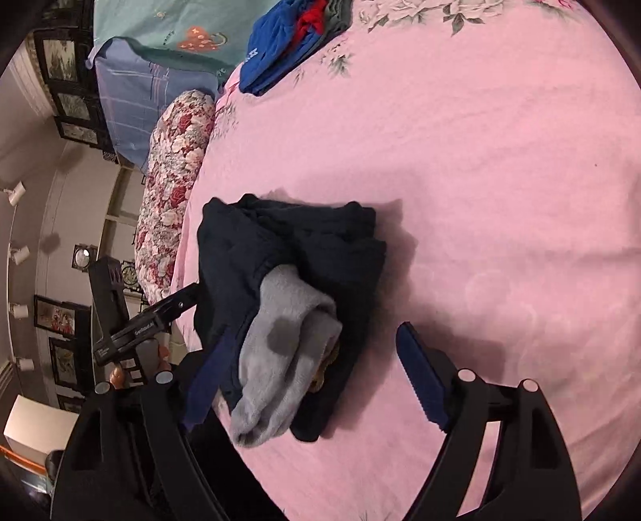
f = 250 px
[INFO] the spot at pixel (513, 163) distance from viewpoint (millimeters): 98
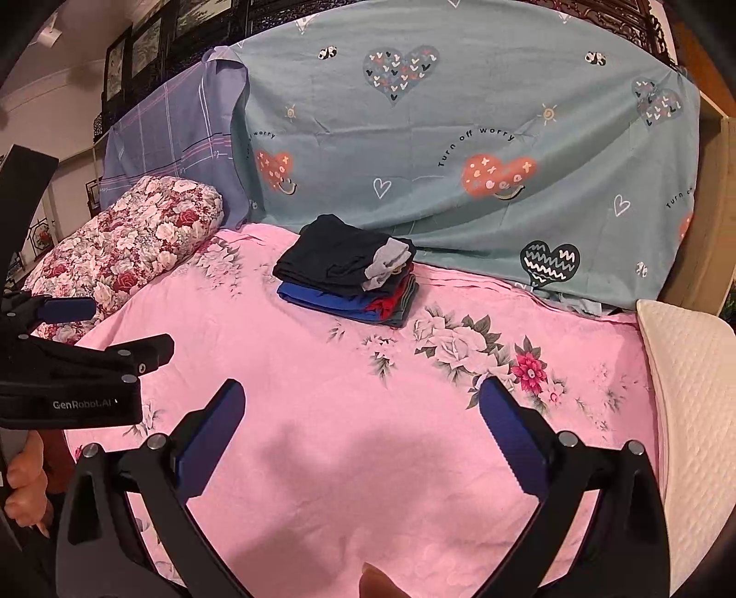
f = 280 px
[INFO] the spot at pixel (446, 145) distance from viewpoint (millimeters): 515
